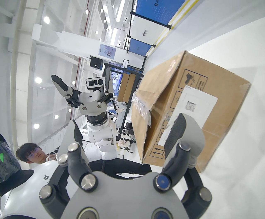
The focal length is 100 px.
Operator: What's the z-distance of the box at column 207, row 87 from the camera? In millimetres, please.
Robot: 184
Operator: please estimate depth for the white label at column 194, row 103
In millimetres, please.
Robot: 193
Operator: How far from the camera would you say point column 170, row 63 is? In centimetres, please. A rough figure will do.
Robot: 20
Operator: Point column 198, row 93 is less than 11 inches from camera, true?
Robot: Yes.
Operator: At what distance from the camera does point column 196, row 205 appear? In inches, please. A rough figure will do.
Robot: 2
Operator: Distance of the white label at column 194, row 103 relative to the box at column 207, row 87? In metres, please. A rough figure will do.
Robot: 0.04
